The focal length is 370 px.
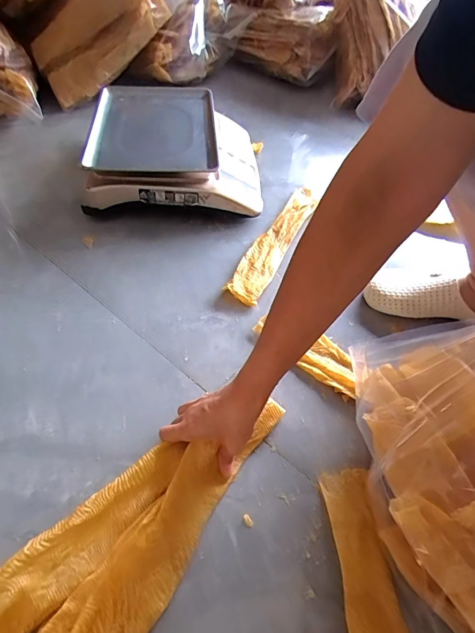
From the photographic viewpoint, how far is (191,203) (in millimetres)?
697

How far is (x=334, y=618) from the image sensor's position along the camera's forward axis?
14.85 inches

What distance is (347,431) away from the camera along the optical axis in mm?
500

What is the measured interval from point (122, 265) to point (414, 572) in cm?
58.3

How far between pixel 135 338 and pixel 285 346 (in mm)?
283

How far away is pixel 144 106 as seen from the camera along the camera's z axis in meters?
0.81

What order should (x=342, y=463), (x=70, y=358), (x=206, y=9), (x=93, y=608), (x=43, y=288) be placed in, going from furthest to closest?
(x=206, y=9) > (x=43, y=288) > (x=70, y=358) > (x=342, y=463) > (x=93, y=608)

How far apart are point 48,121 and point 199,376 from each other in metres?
0.78

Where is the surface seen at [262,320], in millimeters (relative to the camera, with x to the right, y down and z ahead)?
(38, 7, 585)

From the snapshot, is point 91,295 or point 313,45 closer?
point 91,295

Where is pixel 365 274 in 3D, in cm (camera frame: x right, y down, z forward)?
(11.4, -3.7, 33.5)

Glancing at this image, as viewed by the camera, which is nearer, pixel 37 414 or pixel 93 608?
pixel 93 608

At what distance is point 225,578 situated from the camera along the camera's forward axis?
1.289ft

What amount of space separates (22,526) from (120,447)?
0.13m

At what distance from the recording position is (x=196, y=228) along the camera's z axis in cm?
72.5

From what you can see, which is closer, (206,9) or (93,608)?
(93,608)

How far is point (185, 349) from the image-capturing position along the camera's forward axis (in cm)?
56.2

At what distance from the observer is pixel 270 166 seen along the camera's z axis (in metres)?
0.87

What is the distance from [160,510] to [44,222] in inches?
22.97

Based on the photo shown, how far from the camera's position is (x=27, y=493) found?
0.43 m

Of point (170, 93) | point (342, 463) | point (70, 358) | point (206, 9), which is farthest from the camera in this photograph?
point (206, 9)

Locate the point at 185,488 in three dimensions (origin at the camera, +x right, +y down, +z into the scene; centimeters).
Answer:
(-5.8, 19.0, 41.1)

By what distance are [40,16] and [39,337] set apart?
99.9 centimetres
